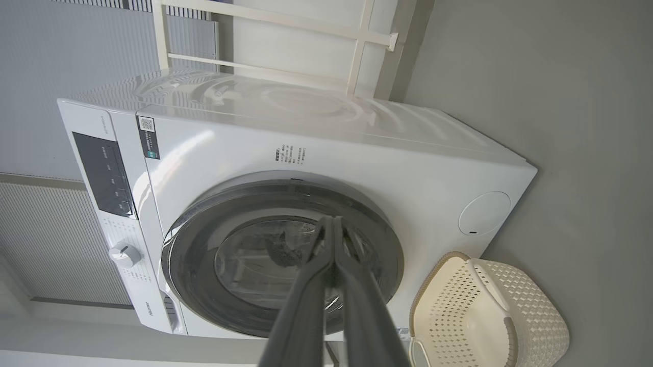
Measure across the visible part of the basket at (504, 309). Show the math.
Physical span ≈ 27.8 cm
Edges: (411, 308), (557, 311)
Span in pixels = √((557 - 411)² + (311 - 308)²) = 146 px
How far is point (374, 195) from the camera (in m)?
0.432
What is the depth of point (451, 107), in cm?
74.2
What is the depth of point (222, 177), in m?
0.399
